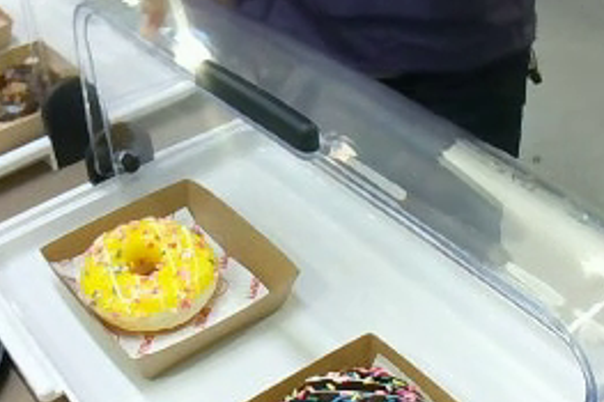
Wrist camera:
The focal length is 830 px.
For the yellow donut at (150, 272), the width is 3.6 in.
